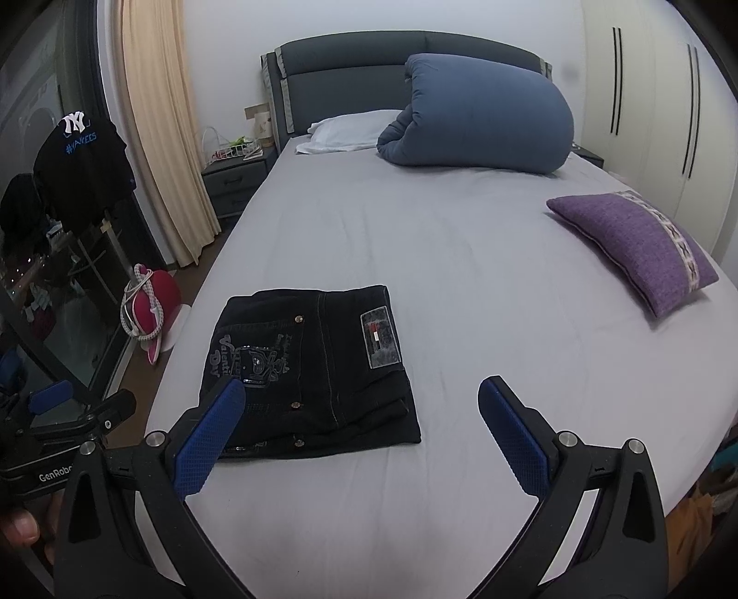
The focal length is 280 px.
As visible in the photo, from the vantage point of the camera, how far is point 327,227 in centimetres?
72.9

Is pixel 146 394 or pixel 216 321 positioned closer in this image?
pixel 216 321

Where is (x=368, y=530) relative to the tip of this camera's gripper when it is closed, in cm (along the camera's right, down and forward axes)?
(0.4, 21.6, 11.1)

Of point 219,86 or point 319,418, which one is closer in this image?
point 319,418

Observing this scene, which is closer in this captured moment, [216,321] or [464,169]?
[216,321]

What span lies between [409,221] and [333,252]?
0.728 feet

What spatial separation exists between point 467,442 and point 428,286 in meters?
0.296

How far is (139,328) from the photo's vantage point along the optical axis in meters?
1.270

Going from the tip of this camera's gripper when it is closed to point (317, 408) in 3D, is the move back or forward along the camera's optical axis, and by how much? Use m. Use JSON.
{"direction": "forward", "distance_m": 0.212}

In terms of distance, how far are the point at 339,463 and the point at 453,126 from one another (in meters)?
1.044

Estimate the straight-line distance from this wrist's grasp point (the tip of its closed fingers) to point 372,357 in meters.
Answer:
0.259

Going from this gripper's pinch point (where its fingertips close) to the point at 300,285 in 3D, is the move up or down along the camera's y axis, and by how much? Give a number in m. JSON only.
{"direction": "up", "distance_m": 0.067}

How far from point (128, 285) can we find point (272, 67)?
6.289ft

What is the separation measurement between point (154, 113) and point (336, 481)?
2330mm

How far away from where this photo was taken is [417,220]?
71.3cm

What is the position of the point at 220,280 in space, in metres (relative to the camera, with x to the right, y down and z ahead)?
(-0.333, -0.046, 0.605)

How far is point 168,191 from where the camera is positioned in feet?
5.442

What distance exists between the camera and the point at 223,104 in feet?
6.238

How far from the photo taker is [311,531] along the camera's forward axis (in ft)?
0.787

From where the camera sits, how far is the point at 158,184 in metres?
1.541

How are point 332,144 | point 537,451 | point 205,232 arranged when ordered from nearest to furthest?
point 537,451 < point 332,144 < point 205,232

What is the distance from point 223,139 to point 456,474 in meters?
2.893

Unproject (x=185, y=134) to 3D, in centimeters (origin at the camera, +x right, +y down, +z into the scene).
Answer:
(-144.2, -134.8, 168.9)

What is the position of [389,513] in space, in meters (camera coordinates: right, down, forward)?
(0.028, 0.237, 0.254)

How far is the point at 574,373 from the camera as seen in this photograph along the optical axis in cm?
34.3

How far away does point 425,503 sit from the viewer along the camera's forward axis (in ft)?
0.845

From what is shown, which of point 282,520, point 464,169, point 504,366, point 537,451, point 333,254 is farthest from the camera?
point 464,169
